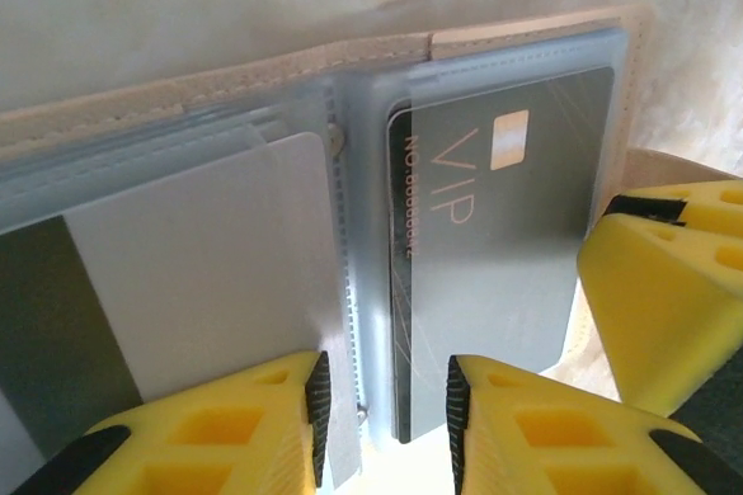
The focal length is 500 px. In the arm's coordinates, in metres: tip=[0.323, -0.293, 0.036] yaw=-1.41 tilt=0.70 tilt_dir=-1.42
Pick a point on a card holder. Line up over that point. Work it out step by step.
Card holder: at (241, 76)
Spot straight below the gripper: (363, 352)
Error right in the picture ≈ -0.013 m
Error up in the picture ≈ 0.055 m
Picture right, in the arm's axes = (cos(yaw), sin(yaw)) = (cos(-1.41), sin(-1.41)) = (0.160, -0.987)
Picture up, in the arm's axes = (-sin(yaw), cos(yaw)) = (0.987, 0.160)
Move = error right × picture right + error up × picture up = -0.013 × (0.160, -0.987) + 0.055 × (0.987, 0.160) = (0.052, 0.022) m
Goal = tip + move = (0.323, -0.293) + (0.052, 0.022) = (0.375, -0.271) m
Distance to move = √(0.052² + 0.022²) = 0.056 m
Lined up before moving (within 0.02 m)? 0.056 ≥ 0.02, so no
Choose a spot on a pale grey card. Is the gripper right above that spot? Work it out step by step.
Pale grey card: at (203, 267)
Spot straight below the gripper: (363, 352)
Error right in the picture ≈ -0.027 m
Error up in the picture ≈ 0.032 m
Picture right, in the arm's axes = (cos(yaw), sin(yaw)) = (cos(-1.41), sin(-1.41)) = (0.160, -0.987)
Picture up, in the arm's axes = (-sin(yaw), cos(yaw)) = (0.987, 0.160)
Move = error right × picture right + error up × picture up = -0.027 × (0.160, -0.987) + 0.032 × (0.987, 0.160) = (0.027, 0.032) m
Goal = tip + move = (0.323, -0.293) + (0.027, 0.032) = (0.350, -0.261) m
Distance to move = √(0.027² + 0.032²) = 0.042 m
Lined up (within 0.02 m)? 0.042 ≥ 0.02, so no
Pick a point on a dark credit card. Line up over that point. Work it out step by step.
Dark credit card: at (495, 254)
Spot straight below the gripper: (363, 352)
Error right in the picture ≈ 0.030 m
Error up in the picture ≈ 0.014 m
Picture right, in the arm's axes = (cos(yaw), sin(yaw)) = (cos(-1.41), sin(-1.41)) = (0.160, -0.987)
Picture up, in the arm's axes = (-sin(yaw), cos(yaw)) = (0.987, 0.160)
Move = error right × picture right + error up × picture up = 0.030 × (0.160, -0.987) + 0.014 × (0.987, 0.160) = (0.019, -0.027) m
Goal = tip + move = (0.323, -0.293) + (0.019, -0.027) = (0.342, -0.320) m
Distance to move = √(0.019² + (-0.027)²) = 0.033 m
Lined up before moving (within 0.02 m)? 0.033 ≥ 0.02, so no
